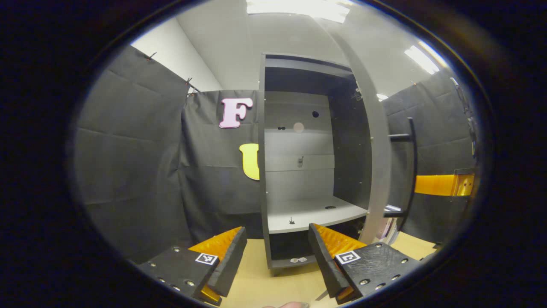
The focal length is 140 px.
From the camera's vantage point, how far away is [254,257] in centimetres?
44.6

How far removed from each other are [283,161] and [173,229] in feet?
2.490

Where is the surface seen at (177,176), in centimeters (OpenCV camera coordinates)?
(-56.9, 12.7, 65.4)

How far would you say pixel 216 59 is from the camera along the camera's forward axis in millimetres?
1513

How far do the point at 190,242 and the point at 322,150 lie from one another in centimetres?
99.6

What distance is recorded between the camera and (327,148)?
581mm

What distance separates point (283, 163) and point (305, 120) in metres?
0.226

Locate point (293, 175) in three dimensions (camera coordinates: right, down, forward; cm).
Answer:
(8.4, 8.6, 57.7)

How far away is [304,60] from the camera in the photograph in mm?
336

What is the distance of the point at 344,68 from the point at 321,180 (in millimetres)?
550

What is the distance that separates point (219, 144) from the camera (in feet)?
2.533

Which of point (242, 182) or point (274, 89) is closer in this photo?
point (274, 89)

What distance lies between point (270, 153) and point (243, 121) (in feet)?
1.396

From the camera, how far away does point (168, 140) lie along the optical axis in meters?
0.609

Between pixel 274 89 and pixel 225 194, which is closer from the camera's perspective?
pixel 274 89

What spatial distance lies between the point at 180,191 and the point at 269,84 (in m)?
0.801

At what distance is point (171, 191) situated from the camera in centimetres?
58.7

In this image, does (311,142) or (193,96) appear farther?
(193,96)

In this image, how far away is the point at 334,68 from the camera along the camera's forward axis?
360mm

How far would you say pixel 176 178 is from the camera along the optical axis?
0.646 m

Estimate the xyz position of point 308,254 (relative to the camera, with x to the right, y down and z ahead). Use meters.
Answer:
(0.118, 0.373, 0.343)
